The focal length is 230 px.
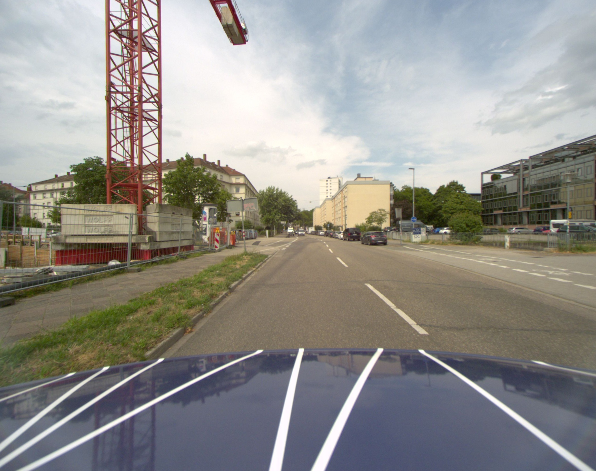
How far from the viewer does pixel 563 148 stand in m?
44.7

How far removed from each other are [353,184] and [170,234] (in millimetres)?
61185

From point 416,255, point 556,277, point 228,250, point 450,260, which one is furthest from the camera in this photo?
point 228,250

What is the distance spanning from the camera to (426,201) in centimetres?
6610

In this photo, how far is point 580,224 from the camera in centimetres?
3386

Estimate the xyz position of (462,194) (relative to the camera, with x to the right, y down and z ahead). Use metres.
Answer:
(45.64, -11.23, 63.47)

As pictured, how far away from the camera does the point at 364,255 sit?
1374 centimetres

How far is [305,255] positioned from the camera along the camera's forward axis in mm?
14182

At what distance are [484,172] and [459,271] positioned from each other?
74.1 meters

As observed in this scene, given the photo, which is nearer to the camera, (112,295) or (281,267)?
(112,295)

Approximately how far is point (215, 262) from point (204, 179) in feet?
52.1

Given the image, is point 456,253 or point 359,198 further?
point 359,198

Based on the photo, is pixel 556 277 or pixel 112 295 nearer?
pixel 112 295

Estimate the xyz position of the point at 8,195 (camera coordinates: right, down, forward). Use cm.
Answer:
(-9820, -1360, 8093)

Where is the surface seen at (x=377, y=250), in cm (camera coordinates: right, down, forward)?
(619, 115, 1807)

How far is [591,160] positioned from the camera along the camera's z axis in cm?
3863

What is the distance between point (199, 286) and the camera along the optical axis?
635 centimetres

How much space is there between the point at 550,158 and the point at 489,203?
577 inches

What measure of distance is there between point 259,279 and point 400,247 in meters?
15.9

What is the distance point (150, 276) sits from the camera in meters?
7.95

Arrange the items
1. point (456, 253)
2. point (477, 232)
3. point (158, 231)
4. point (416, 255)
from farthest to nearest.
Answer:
point (477, 232) > point (456, 253) > point (416, 255) > point (158, 231)

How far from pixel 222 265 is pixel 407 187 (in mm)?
74299

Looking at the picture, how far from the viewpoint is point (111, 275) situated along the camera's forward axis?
7.37 m
